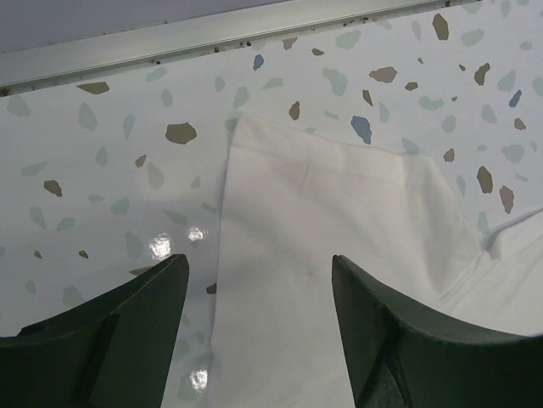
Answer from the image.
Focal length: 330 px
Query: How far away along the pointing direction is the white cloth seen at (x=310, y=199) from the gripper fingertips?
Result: Looks like 72 millimetres.
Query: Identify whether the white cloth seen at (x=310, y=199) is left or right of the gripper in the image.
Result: Easy: right.
